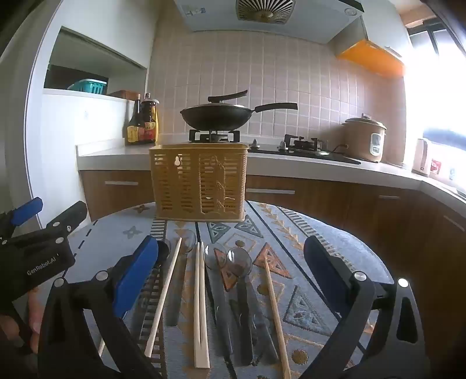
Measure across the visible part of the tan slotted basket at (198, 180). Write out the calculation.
True size ≈ 17.7 cm
Edges: (152, 181), (245, 182)
Size in the image = √((245 − 152)² + (182 − 181)²) = 93 px
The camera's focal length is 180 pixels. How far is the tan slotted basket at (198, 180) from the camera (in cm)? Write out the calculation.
Depth = focal length × true size ÷ size in the image = 180 × 17.7 ÷ 93 = 34.3 cm
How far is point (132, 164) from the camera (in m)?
0.48
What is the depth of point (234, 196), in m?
0.34
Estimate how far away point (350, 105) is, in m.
0.91
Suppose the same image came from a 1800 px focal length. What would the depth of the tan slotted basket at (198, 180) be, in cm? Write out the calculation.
Depth = focal length × true size ÷ size in the image = 1800 × 17.7 ÷ 93 = 342.6 cm
